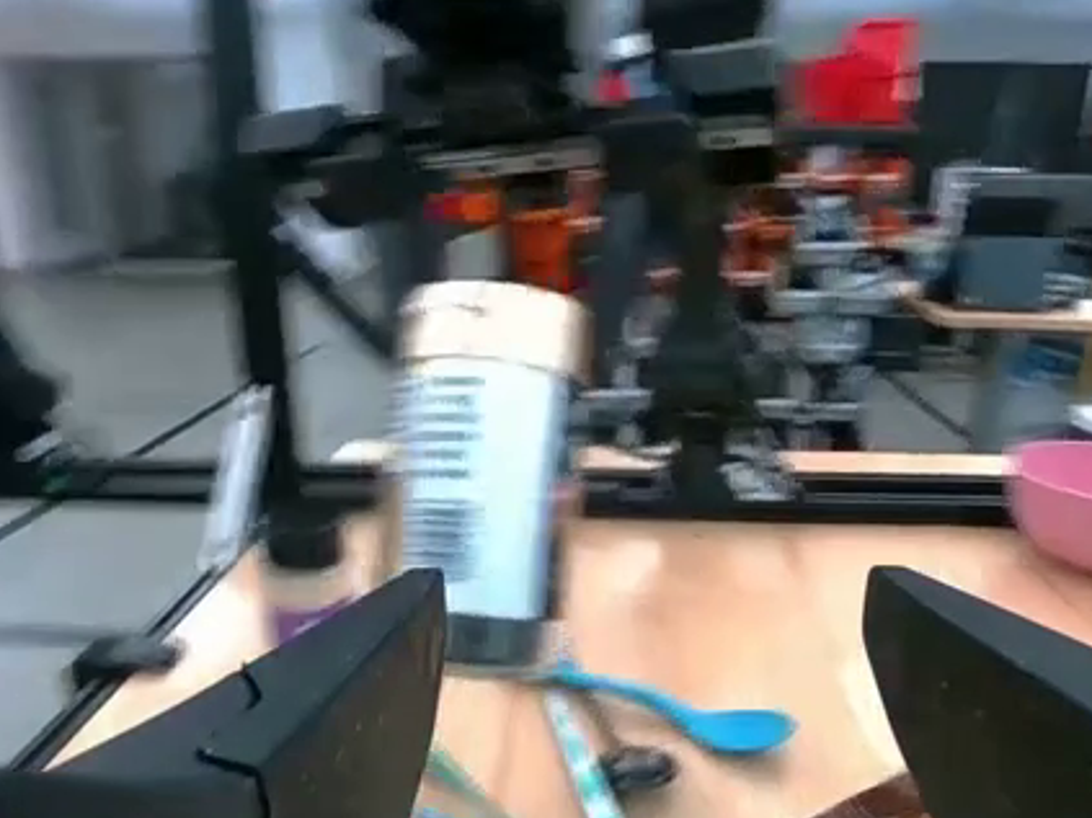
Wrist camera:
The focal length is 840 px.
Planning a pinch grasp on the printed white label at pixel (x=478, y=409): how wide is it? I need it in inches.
1.5
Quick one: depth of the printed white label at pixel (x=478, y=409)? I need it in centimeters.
21.7
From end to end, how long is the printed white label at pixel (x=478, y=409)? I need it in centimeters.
6.5
